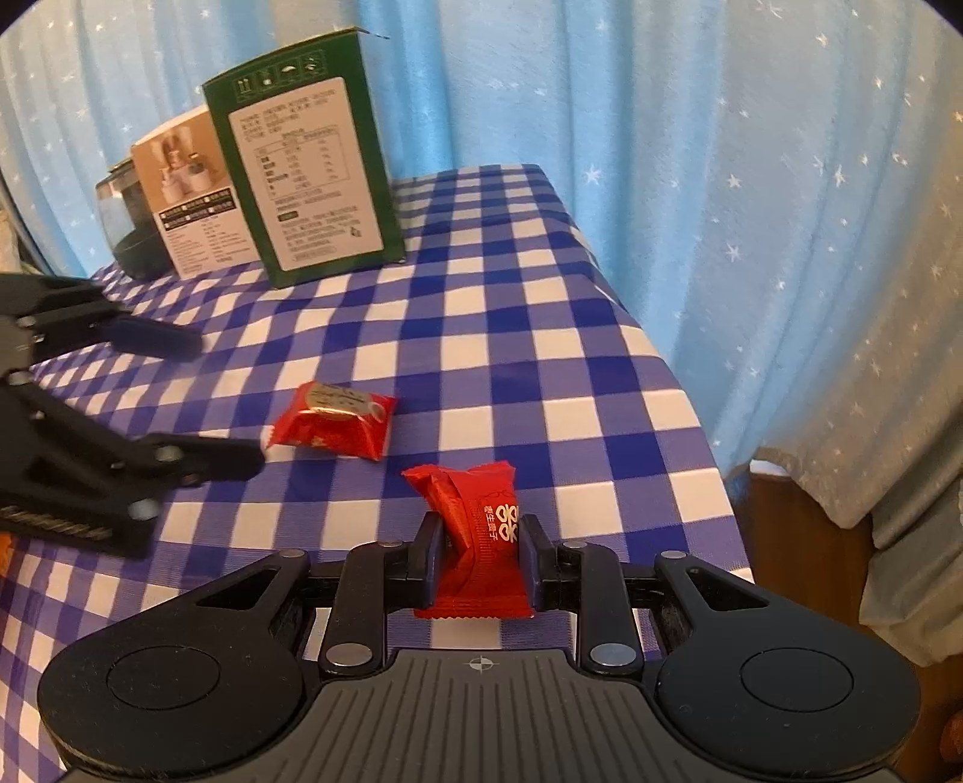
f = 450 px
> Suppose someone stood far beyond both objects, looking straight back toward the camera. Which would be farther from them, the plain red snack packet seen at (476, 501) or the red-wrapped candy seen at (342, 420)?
the plain red snack packet
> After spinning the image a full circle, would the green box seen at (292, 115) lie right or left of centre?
left
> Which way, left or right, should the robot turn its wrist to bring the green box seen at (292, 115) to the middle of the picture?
left
